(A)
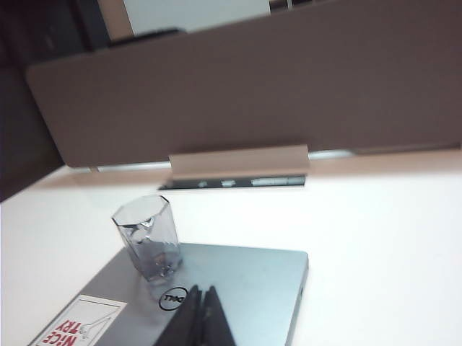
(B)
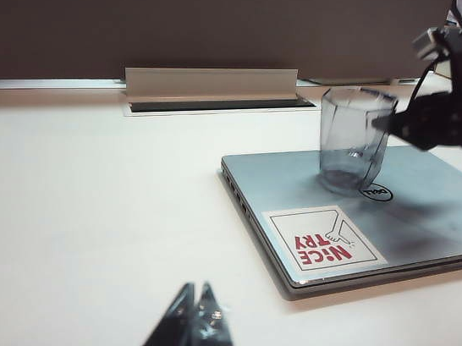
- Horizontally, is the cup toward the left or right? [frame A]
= left
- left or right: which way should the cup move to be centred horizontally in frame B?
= left
